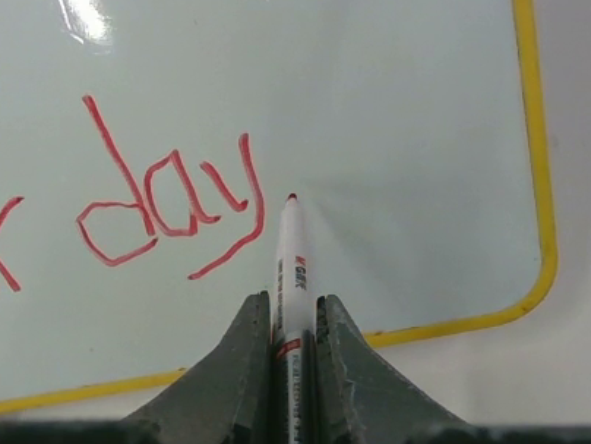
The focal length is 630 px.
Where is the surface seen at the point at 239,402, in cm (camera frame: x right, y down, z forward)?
(-0.8, 2.4, 8.5)

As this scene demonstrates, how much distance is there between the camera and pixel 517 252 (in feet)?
0.734

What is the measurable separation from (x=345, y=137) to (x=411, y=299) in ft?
0.220

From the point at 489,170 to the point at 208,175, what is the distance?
0.316ft

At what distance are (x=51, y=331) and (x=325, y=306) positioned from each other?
0.532 ft

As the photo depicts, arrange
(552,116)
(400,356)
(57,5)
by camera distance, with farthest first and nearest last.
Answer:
(552,116), (400,356), (57,5)

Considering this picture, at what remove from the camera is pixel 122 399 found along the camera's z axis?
28.8cm

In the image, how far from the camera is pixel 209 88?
0.689ft

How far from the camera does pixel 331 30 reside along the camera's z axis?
200mm

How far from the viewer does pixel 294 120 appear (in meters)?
0.212

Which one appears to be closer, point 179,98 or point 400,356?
point 179,98

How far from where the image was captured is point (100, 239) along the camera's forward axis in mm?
236

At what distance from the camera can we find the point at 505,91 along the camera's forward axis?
0.202m

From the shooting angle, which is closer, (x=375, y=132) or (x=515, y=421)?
(x=375, y=132)

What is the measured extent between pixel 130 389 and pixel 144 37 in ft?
0.467

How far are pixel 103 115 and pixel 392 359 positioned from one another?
15.4cm

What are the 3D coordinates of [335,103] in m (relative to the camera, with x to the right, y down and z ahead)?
(0.013, -0.039, 0.209)

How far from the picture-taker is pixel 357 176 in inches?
8.58

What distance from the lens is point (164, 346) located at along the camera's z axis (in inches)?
9.95

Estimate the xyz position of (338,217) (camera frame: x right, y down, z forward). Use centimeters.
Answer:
(1.5, -0.1, 22.5)

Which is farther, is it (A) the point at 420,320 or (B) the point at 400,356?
(B) the point at 400,356

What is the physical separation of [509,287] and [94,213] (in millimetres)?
154

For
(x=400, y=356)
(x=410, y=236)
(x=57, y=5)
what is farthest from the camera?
(x=400, y=356)
